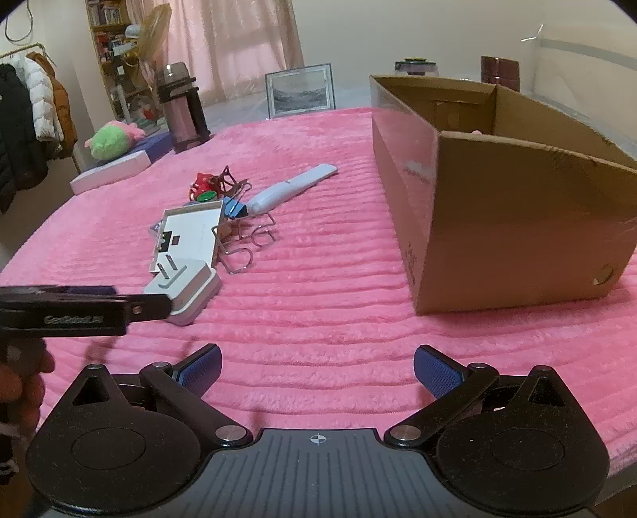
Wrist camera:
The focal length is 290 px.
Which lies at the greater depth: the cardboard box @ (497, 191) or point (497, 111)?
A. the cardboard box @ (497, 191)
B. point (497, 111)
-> B
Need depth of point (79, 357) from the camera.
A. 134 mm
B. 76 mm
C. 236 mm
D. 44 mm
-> C
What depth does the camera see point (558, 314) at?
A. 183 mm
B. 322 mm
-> A
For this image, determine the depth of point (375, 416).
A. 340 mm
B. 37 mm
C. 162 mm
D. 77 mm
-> C
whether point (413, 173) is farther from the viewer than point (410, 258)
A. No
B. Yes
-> A
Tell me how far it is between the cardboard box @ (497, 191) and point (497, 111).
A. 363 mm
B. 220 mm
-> A
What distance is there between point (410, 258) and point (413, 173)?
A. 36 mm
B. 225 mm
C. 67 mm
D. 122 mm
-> C
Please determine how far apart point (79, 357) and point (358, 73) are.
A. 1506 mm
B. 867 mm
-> A
